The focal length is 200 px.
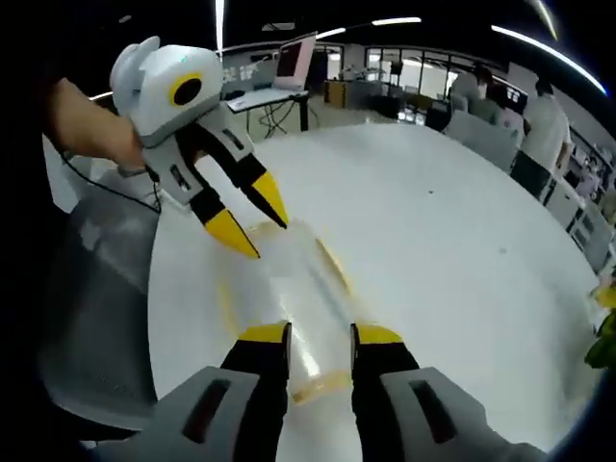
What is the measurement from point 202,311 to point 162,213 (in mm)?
296

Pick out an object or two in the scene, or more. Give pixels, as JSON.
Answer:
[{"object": "grey chair", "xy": [95, 290]}]

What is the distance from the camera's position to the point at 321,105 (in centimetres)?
410.1

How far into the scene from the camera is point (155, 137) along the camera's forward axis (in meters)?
0.102

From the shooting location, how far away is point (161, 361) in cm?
16.6

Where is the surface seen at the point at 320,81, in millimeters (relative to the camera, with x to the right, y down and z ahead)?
(154, -4135, 4376)

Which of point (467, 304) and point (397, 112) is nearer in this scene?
point (467, 304)

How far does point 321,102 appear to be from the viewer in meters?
4.237

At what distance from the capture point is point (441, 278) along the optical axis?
10.00 inches

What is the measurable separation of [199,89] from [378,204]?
1.125 ft

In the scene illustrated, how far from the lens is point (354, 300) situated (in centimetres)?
23.9

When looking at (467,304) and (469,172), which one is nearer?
(467,304)

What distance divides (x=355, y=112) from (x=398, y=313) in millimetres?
4685

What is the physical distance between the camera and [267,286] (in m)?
0.255

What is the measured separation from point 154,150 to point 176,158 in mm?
23

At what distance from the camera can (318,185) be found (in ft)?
1.372

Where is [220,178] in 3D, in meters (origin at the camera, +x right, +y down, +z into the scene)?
(-0.235, -0.140, 0.458)
